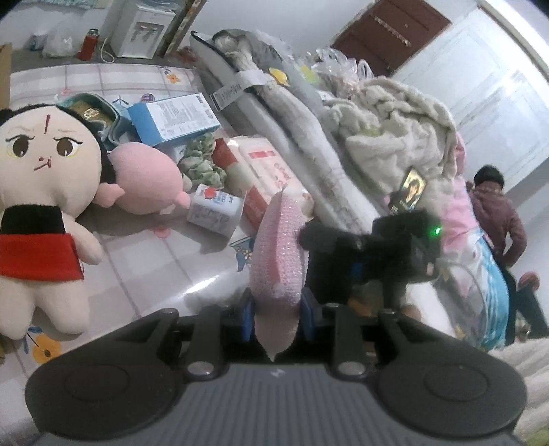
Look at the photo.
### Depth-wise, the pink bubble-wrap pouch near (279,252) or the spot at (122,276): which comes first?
the pink bubble-wrap pouch near (279,252)

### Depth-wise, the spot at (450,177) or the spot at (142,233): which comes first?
the spot at (142,233)

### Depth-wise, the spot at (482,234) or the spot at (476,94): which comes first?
the spot at (482,234)

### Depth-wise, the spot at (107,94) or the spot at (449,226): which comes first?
the spot at (107,94)

